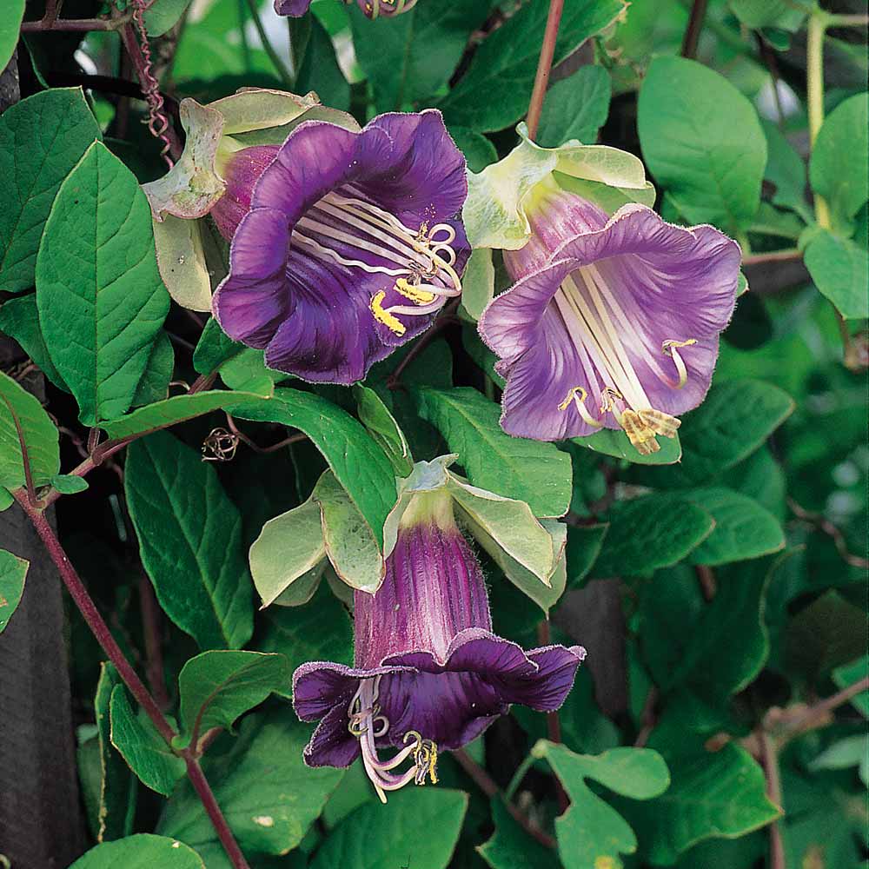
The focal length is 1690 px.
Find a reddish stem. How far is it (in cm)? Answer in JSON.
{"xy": [95, 618], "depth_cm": 37.6}
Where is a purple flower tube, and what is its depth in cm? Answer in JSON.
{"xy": [423, 662], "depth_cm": 35.9}
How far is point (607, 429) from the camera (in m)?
0.392
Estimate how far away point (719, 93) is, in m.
0.443
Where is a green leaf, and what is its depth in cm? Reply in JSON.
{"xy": [99, 285], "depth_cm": 35.4}
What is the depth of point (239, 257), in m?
0.333
